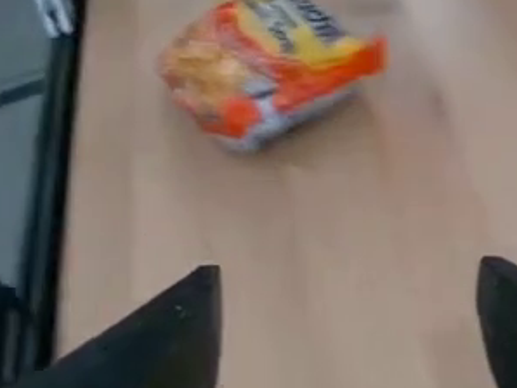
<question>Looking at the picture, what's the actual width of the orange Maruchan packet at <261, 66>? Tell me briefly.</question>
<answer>Just about 9.4 cm.</answer>
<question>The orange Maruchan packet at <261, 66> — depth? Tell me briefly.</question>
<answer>About 30.8 cm from the camera.</answer>
